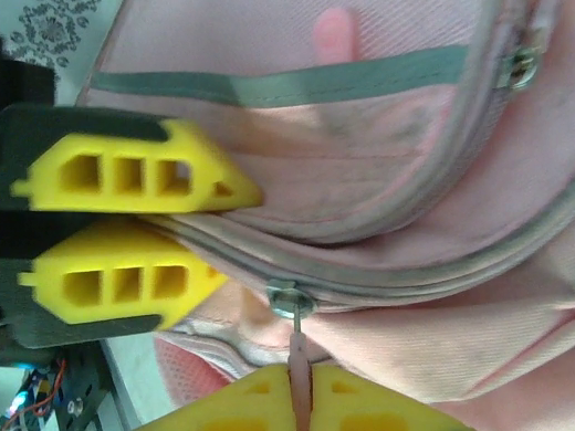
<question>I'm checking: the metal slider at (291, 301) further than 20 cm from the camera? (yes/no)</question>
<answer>No.</answer>
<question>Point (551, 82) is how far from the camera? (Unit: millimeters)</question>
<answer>105 mm.</answer>
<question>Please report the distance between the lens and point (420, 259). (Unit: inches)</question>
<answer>4 in.</answer>
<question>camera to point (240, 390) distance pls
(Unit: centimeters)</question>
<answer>8 cm.</answer>
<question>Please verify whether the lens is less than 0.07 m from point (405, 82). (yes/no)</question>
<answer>No.</answer>
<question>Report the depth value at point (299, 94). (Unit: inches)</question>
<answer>5 in.</answer>
